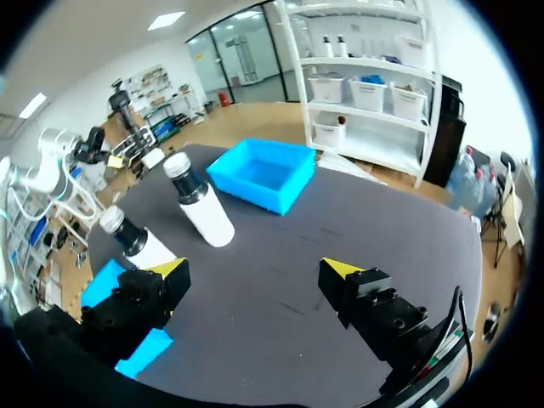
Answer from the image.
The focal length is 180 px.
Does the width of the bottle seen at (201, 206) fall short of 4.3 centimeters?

no

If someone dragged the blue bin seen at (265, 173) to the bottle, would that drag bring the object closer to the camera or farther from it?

closer

